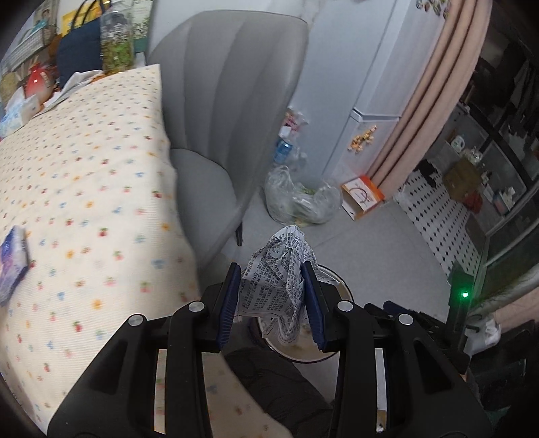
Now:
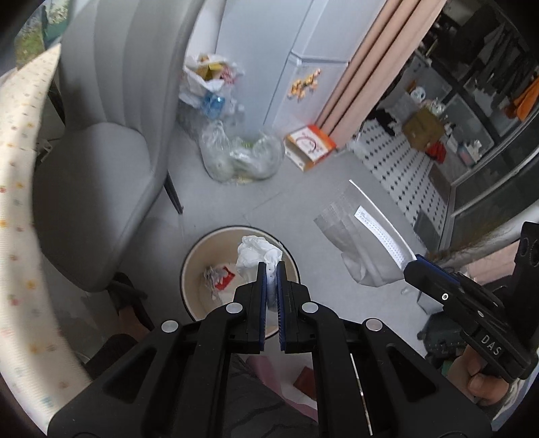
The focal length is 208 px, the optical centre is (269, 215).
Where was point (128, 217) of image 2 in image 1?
[213, 242]
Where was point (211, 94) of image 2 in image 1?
[280, 139]
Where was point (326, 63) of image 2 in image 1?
[382, 119]
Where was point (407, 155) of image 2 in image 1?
[446, 206]
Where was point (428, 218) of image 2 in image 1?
[462, 268]
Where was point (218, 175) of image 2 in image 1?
[279, 216]
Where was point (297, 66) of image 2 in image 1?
[358, 122]
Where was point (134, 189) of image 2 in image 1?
[220, 219]
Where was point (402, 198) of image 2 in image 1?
[439, 249]
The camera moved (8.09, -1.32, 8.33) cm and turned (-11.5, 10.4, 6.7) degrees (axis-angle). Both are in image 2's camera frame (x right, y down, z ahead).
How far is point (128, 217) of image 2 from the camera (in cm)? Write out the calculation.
Same point in image 1: (213, 242)
Lens distortion: too large to triangulate
Depth ≈ 34.8 cm
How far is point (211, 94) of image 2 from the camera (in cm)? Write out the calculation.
Same point in image 1: (280, 139)
Lens distortion: too large to triangulate
Depth ≈ 73.1 cm
